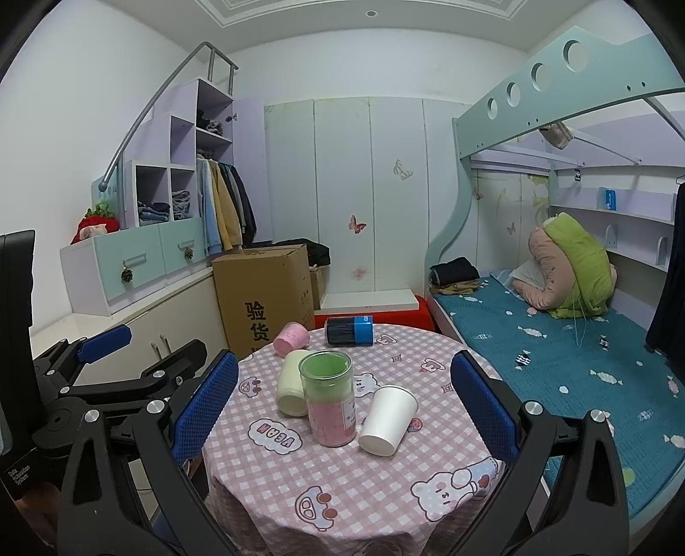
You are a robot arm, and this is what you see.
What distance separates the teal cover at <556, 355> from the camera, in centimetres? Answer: 81.6 cm, roughly.
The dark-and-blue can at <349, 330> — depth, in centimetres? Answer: About 60.1 cm from the camera.
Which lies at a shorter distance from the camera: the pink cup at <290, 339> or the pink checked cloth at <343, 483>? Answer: the pink checked cloth
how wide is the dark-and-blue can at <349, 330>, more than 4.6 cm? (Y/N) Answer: Y
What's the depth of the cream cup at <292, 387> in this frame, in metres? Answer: It's 0.382 m away.
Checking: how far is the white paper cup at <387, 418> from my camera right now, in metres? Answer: Somewhere near 0.312 m.
